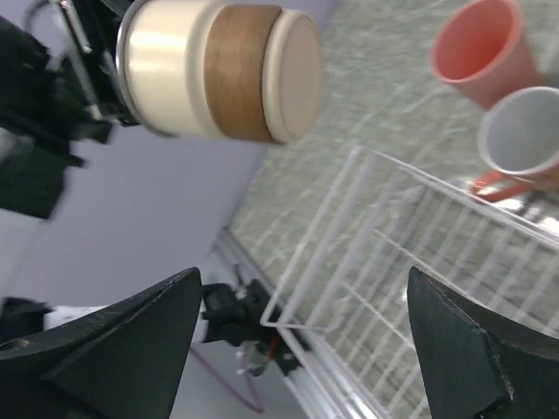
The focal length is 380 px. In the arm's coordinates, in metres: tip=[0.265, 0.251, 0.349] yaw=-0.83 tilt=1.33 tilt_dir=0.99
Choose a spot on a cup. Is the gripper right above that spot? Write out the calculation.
Cup: at (480, 53)
Spot straight below the gripper: (557, 329)
Offset right in the picture ≈ 0.003 m
Offset up in the picture ≈ 0.286 m
Picture right, in the arm's axes = (cos(yaw), sin(yaw)) = (cos(-0.83), sin(-0.83)) = (0.675, -0.738)
Picture up, in the arm's axes = (-sin(yaw), cos(yaw)) = (0.738, 0.675)
Move = offset right · picture right + offset up · picture up = 0.003 · (0.675, -0.738) + 0.286 · (0.738, 0.675) = (0.213, 0.191) m
New position = tip + move = (0.265, 0.251) + (0.213, 0.191) = (0.478, 0.442) m
Distance to move = √(0.213² + 0.191²) = 0.286 m
Lined up (within 0.02 m)? 0.286 ≥ 0.02, so no
